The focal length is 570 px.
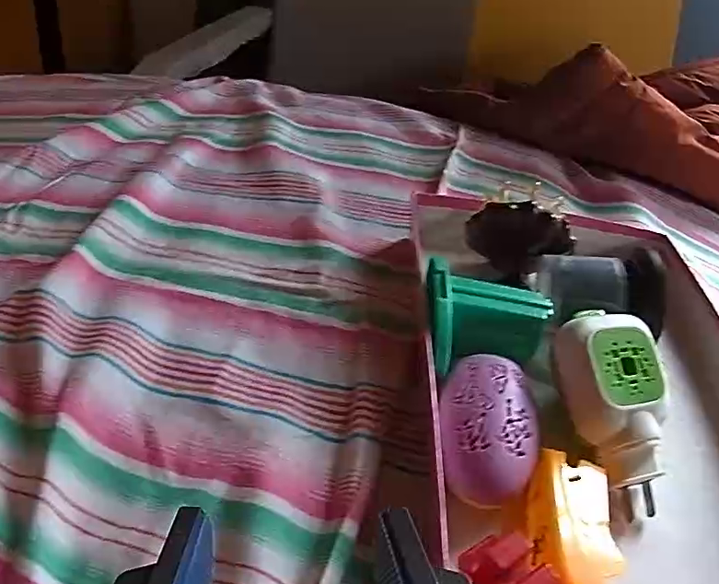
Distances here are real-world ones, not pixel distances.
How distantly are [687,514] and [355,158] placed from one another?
1.140ft

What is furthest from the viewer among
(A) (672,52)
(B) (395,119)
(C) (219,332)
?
(A) (672,52)

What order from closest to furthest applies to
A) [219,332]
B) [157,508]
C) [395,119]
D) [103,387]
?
1. [157,508]
2. [103,387]
3. [219,332]
4. [395,119]

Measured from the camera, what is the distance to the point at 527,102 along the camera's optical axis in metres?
0.49

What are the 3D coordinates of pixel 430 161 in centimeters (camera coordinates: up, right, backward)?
(10.7, 5.9, -45.6)

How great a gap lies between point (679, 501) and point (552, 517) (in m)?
0.09

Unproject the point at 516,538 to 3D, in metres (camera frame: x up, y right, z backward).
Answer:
(-0.080, 0.055, -0.172)

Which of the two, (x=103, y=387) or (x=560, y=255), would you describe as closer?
(x=103, y=387)

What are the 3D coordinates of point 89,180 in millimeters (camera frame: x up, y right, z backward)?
(93, -206, -401)

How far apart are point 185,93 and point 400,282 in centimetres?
33.9

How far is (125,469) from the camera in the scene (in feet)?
0.70

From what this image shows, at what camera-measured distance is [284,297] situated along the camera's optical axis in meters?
0.31

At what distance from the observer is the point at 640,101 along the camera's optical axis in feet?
1.48

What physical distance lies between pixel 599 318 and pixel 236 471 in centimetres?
17.1

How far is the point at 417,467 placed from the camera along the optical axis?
0.23 metres

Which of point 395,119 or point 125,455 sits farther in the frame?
point 395,119

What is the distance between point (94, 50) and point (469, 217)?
1251 millimetres

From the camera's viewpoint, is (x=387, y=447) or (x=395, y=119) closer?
(x=387, y=447)

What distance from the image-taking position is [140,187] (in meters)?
0.38

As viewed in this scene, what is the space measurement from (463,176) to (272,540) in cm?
33.5

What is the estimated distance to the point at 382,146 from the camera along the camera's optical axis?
0.47 metres

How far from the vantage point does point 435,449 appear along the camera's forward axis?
20.1 centimetres

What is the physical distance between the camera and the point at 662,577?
19.3cm
